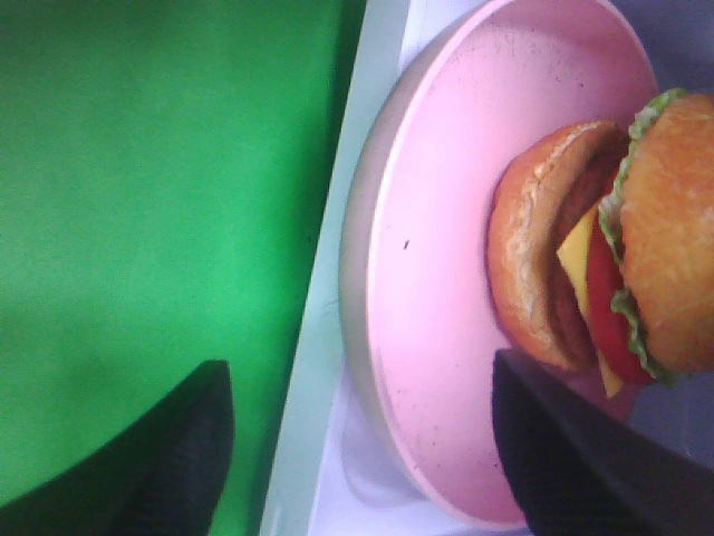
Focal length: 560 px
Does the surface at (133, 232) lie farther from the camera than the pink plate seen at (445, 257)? no
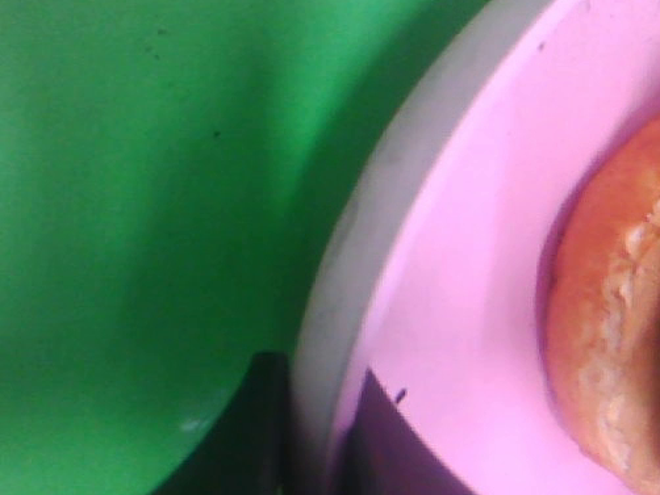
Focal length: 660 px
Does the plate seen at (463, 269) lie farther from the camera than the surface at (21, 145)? yes
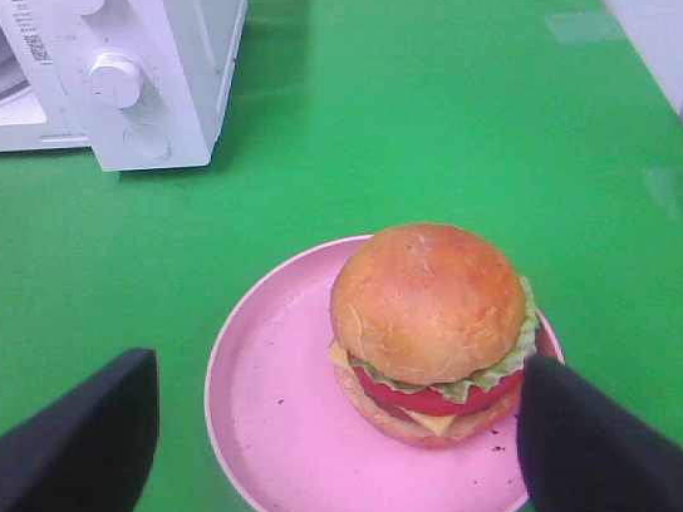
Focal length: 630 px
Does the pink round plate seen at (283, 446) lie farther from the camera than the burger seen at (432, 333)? yes
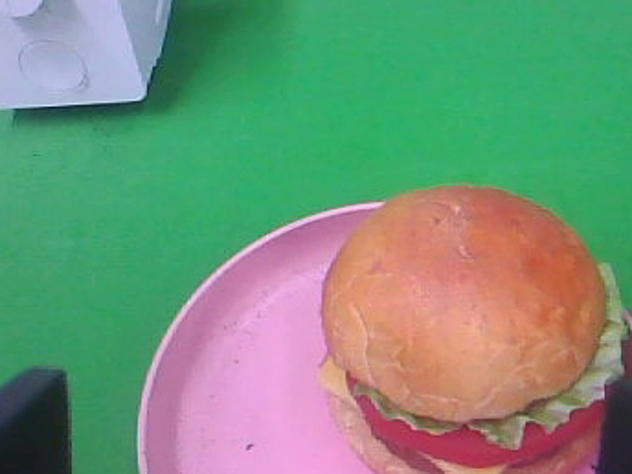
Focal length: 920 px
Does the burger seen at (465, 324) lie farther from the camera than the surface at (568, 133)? no
